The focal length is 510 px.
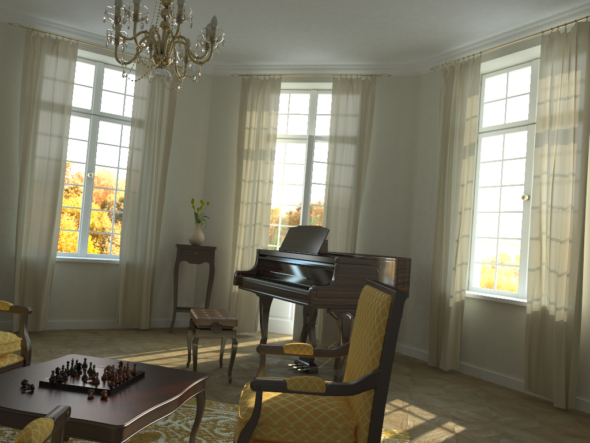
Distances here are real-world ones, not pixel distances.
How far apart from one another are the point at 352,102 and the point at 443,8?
1.84 metres

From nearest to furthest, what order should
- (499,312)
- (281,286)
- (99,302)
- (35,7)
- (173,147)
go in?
(281,286) < (499,312) < (35,7) < (99,302) < (173,147)

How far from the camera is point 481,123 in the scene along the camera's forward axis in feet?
19.6

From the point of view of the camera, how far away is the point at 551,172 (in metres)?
4.69

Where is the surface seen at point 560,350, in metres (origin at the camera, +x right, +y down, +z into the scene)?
(2.30, 1.12, 4.43)

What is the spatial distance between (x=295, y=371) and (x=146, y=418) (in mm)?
2945

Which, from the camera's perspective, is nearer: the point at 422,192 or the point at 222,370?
the point at 222,370

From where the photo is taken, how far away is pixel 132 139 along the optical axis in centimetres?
640

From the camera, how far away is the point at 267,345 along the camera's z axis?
8.85 feet

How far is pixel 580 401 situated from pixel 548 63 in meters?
3.07

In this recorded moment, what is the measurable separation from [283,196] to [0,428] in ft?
15.3

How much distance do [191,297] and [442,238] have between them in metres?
3.43

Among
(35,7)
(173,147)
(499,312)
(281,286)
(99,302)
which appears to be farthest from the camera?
(173,147)

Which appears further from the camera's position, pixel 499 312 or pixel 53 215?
pixel 53 215

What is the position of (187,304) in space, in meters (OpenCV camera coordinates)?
(-1.47, 1.13, 6.97)

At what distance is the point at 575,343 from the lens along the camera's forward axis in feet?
14.3

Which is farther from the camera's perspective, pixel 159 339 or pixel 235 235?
pixel 235 235

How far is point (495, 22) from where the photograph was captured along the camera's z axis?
5099mm

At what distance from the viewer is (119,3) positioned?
283 centimetres

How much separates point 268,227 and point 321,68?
220cm

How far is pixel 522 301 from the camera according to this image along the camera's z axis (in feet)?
16.2

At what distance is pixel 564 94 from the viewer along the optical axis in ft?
15.1

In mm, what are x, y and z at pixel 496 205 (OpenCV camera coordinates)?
(2256, -177, 5709)
